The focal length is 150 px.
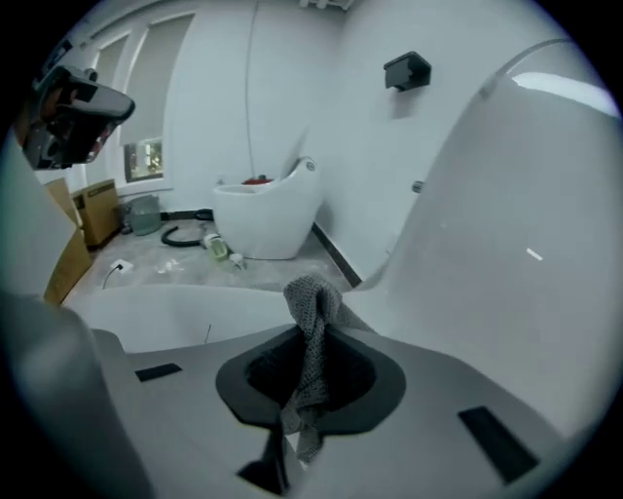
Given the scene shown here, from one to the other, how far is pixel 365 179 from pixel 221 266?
1.017 meters

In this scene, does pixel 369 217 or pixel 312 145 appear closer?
pixel 369 217

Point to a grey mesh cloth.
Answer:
(309,340)

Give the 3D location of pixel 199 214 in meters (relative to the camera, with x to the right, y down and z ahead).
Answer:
(-1.158, -0.362, 1.244)

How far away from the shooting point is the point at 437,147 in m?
0.375

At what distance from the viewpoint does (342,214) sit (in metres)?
1.023

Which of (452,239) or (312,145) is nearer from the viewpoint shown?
(452,239)

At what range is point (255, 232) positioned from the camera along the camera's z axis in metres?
0.827

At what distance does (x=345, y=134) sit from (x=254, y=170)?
3.241ft

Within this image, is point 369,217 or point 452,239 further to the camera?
point 369,217

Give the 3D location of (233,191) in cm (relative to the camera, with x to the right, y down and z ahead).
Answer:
(-57.5, -42.0, 92.8)

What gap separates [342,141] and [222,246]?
1145 millimetres

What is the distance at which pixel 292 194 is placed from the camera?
0.747 metres

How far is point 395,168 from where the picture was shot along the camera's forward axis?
572mm

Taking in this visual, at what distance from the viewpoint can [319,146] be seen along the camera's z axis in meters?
1.301

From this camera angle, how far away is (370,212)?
753 millimetres

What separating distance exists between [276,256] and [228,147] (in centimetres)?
129.2

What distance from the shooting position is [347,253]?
38.35 inches
